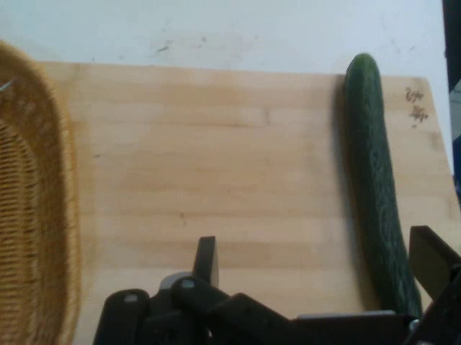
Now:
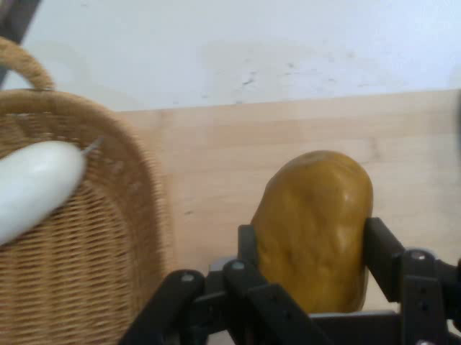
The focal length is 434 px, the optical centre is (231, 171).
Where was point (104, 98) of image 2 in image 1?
[23, 48]
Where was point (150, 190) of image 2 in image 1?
[59, 125]
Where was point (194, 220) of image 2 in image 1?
[101, 163]
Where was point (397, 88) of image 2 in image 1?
[290, 68]
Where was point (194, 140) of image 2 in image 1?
[108, 94]
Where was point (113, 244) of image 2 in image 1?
[23, 176]
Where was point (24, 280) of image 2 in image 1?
out of view
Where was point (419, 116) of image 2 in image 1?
[305, 93]
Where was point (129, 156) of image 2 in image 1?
[42, 96]
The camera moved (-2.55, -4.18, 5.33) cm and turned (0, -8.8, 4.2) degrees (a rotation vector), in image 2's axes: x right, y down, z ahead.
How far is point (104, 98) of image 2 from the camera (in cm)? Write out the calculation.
Same point in image 1: (23, 48)
Lens distortion: small
Without the rotation = (23, 48) rotated by (0, 8.8, -4.2) degrees = (92, 68)
Shift in y = 68 - 98 = -30 px
Pixels from centre = 68 - 171 = -103 px
Depth = (focal length · move down - pixels from centre · move ahead) / shift = (434 · (-4.18) - (-103) · 5.33) / (-30) = (-1814.12 - (-548.99)) / (-30) = -1265.13 / (-30) = 42.2 cm
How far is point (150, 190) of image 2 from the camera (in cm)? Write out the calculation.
Same point in image 1: (59, 125)
Lens distortion: small
Without the rotation = (59, 125) rotated by (0, 8.8, -4.2) degrees = (129, 137)
Shift in y = 137 - 190 = -53 px
Pixels from centre = 137 - 171 = -34 px
Depth = (focal length · move down - pixels from centre · move ahead) / shift = (434 · (-4.18) - (-34) · 5.33) / (-53) = (-1814.12 - (-181.22)) / (-53) = -1632.9 / (-53) = 30.8 cm
